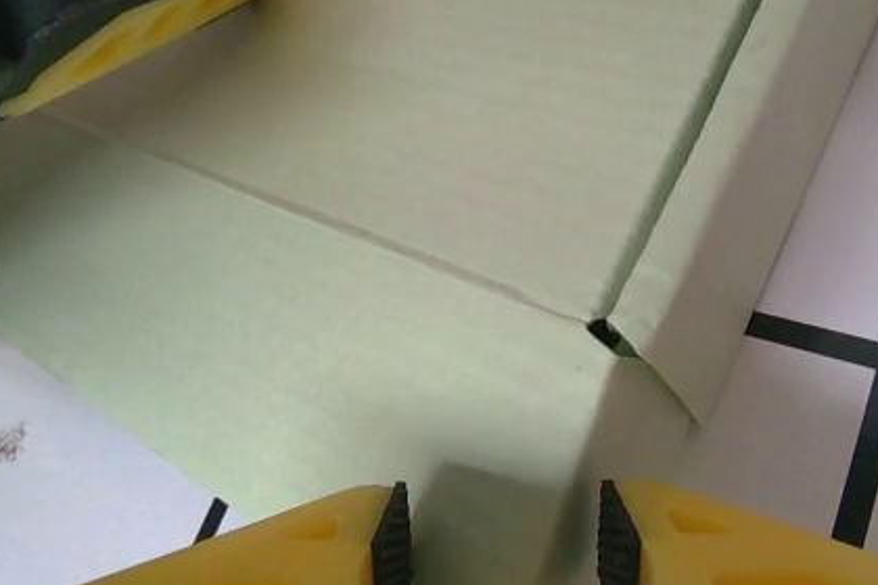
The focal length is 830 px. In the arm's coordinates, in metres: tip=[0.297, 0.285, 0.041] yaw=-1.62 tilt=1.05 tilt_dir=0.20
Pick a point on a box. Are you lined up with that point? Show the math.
Box: pixel (435, 224)
Going straight down, the gripper lands at: (506, 528)
Gap right in the picture ≈ -0.005 m
Gap up in the picture ≈ 0.036 m
Picture right, in the arm's axes = (cos(yaw), sin(yaw)) = (cos(-1.62), sin(-1.62)) = (-0.049, -0.999)
Picture up, in the arm's axes = (-sin(yaw), cos(yaw)) = (0.999, -0.049)
Move = gap right × picture right + gap up × picture up = -0.005 × (-0.049, -0.999) + 0.036 × (0.999, -0.049) = (0.036, 0.003) m
Goal = tip + move = (0.297, 0.285) + (0.036, 0.003) = (0.333, 0.288) m
Distance to move = √(0.036² + 0.003²) = 0.036 m
Lined up (within 0.02 m)? 0.036 ≥ 0.02, so no
